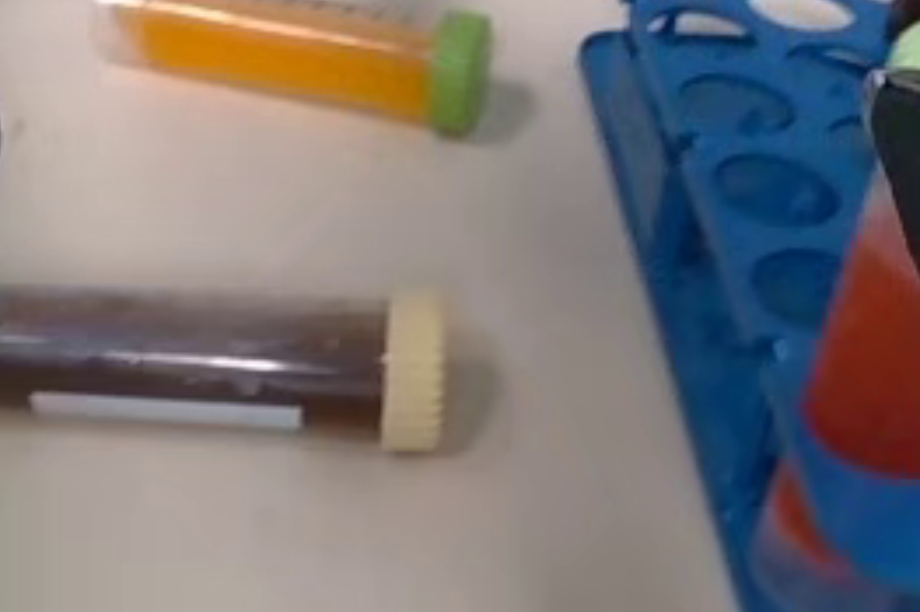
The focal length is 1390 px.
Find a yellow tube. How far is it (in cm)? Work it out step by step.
Pixel: (390, 64)
Opposite edges: (99, 30), (484, 76)
Span in pixels = sqrt((484 - 99)^2 + (76 - 30)^2) = 388 px
Real span ≈ 11.4 cm
Depth = focal length * real span / span in pixels = 1390 * 11.4 / 388 = 40.8 cm
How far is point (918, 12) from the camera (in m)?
0.344
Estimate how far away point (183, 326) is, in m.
0.279
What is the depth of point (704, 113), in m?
0.327
